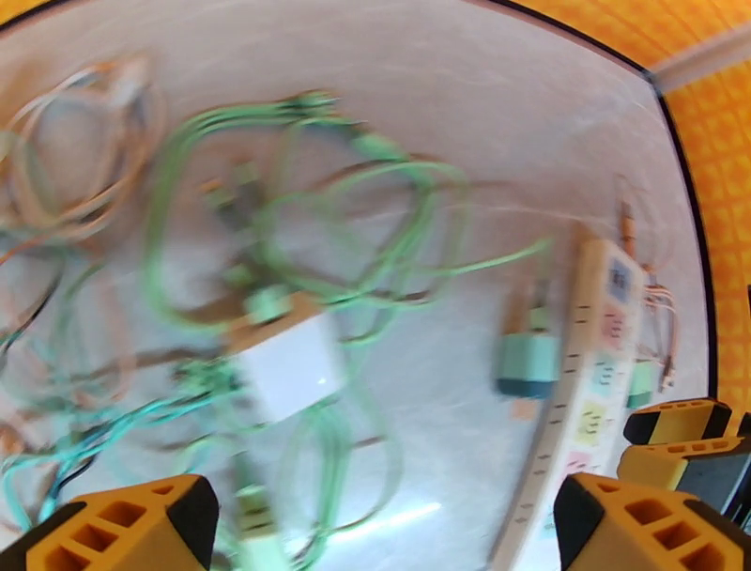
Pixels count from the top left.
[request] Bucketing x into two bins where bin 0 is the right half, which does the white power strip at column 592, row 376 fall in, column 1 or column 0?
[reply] Column 0
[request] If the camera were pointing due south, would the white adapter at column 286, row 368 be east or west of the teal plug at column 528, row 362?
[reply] East
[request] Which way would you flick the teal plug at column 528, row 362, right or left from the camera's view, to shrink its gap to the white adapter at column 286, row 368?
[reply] Left
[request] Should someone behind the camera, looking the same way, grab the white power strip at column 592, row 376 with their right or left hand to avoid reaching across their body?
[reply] Right
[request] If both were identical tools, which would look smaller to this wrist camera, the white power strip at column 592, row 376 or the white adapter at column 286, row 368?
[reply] The white power strip
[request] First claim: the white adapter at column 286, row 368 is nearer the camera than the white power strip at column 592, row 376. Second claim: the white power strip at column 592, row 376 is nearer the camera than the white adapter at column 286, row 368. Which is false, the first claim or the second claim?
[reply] The second claim
